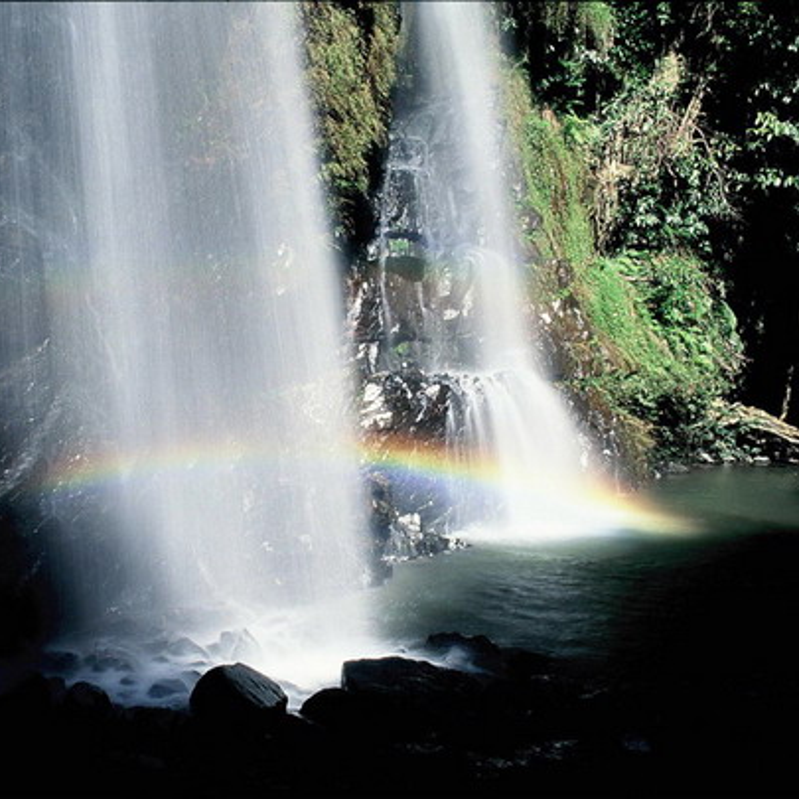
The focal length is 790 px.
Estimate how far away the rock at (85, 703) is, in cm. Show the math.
Opposite edges: (61, 703), (113, 703)
Actual size: about 33.3 cm
Apparent size = 113 - 61 = 52 px
Distance = focal length * actual size / apparent size = 790 * 33.3 / 52 = 505.9 cm
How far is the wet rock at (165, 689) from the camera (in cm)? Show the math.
Opposite edges: (147, 693), (184, 684)
Actual size: about 27.5 cm
Apparent size = sqrt((184 - 147)^2 + (693 - 684)^2) = 38 px
Distance = focal length * actual size / apparent size = 790 * 27.5 / 38 = 571.7 cm
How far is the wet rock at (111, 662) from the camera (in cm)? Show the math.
Opposite edges: (84, 661), (130, 659)
Actual size: about 36.0 cm
Apparent size = sqrt((130 - 84)^2 + (661 - 659)^2) = 46 px
Distance = focal length * actual size / apparent size = 790 * 36.0 / 46 = 618.3 cm
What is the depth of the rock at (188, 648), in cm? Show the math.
Opposite edges: (167, 647), (207, 650)
Actual size: about 33.4 cm
Apparent size = sqrt((207 - 167)^2 + (650 - 647)^2) = 40 px
Distance = focal length * actual size / apparent size = 790 * 33.4 / 40 = 659.6 cm
